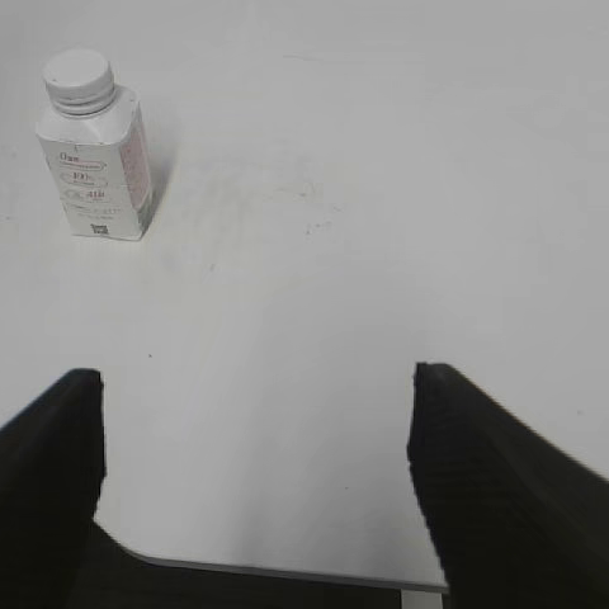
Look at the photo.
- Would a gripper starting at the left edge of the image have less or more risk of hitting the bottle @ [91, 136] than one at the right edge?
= more
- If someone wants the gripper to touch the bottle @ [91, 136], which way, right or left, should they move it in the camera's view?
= left
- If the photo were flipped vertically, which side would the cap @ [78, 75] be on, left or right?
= left
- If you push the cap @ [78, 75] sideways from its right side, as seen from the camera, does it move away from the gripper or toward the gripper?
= away from the gripper
